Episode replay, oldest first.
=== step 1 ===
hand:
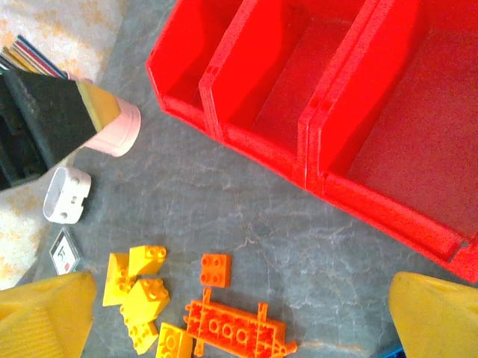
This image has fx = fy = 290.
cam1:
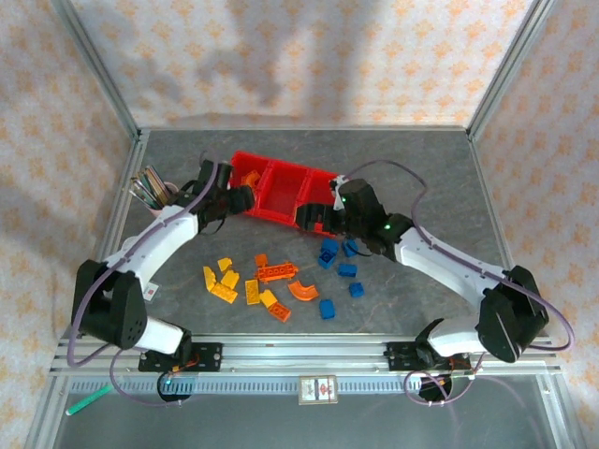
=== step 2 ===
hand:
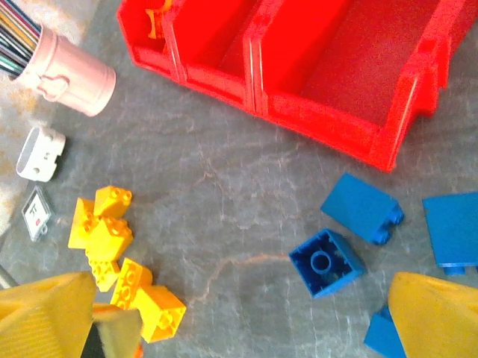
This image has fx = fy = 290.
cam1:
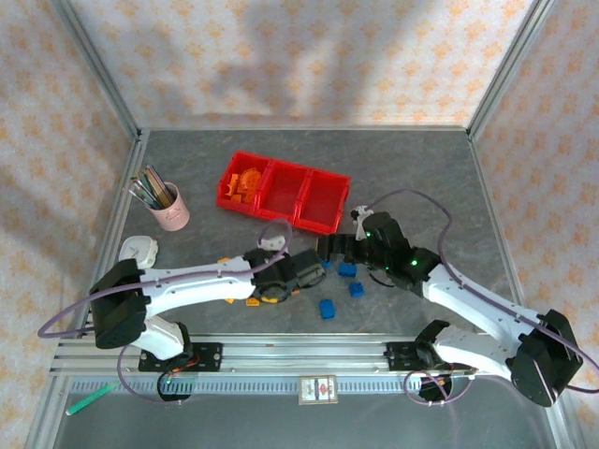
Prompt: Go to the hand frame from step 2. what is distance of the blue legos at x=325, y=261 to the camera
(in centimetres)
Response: 19.2 cm.

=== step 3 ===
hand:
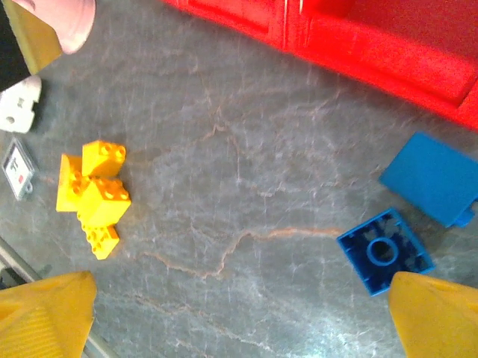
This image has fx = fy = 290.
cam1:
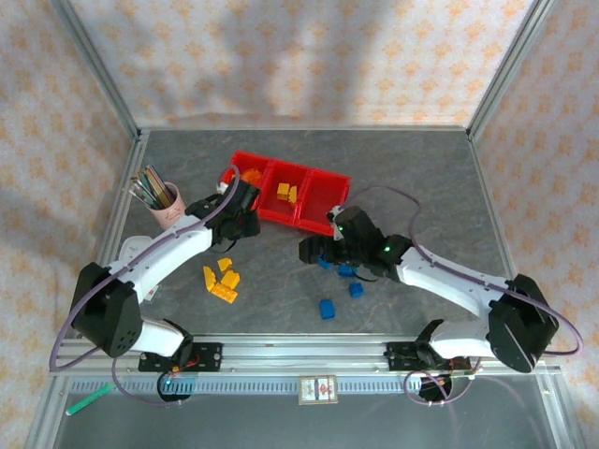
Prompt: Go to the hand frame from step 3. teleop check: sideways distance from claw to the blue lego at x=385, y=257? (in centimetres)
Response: 7.2 cm to the right.

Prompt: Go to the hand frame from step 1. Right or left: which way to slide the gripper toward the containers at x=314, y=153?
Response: Right.

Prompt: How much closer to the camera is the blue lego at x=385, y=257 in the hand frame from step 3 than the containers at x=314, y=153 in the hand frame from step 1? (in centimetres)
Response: 6.3 cm.

